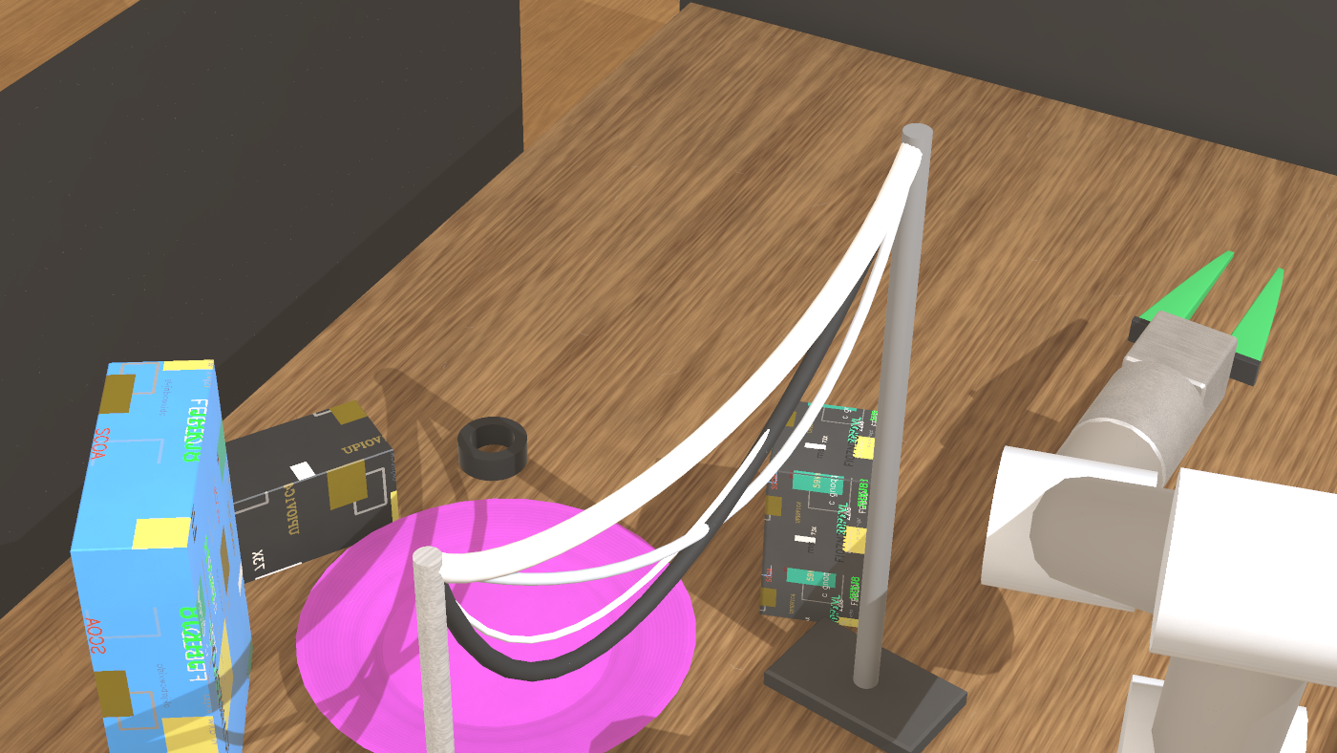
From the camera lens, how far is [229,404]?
6.776ft

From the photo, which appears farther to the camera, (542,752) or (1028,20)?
(1028,20)

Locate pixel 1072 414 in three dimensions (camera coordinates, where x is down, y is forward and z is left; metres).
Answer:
(0.028, 1.695, -0.303)

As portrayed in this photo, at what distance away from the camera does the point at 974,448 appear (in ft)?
5.451

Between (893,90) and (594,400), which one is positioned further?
(893,90)

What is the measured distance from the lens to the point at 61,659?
1.476m

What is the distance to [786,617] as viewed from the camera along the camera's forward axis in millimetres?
1516

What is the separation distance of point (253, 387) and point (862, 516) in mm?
822

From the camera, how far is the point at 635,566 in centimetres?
113.0

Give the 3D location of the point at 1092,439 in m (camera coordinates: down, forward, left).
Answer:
(0.038, 1.382, -0.258)

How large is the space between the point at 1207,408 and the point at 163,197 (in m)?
0.887

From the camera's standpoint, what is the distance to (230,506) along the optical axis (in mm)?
1396

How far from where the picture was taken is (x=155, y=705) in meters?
1.281

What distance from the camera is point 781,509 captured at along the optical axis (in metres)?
1.459

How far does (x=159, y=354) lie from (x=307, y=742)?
613 millimetres

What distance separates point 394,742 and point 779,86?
2.865 ft

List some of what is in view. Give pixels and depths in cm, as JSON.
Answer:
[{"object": "plate", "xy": [490, 709], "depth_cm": 144.1}]

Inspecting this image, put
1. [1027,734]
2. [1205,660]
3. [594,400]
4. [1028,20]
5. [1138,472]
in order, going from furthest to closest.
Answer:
[1028,20]
[594,400]
[1027,734]
[1138,472]
[1205,660]
